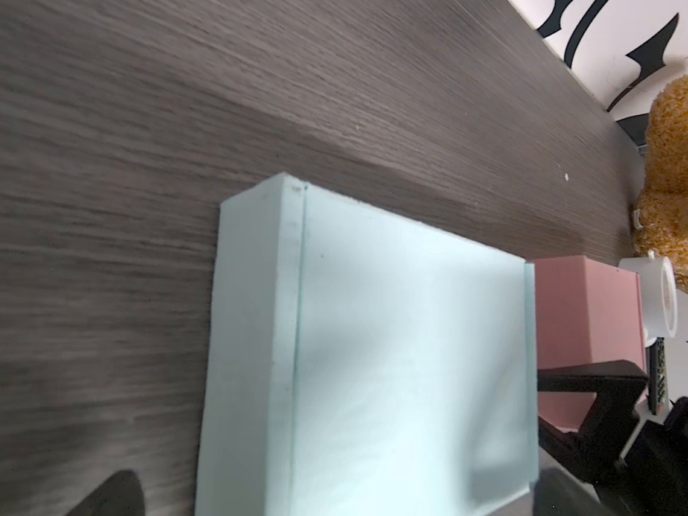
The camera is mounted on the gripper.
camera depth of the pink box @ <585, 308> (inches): 10.4
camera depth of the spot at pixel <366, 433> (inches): 4.4
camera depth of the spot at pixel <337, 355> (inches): 4.2
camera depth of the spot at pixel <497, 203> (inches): 11.4
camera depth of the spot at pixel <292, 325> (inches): 3.9
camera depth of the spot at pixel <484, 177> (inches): 11.0
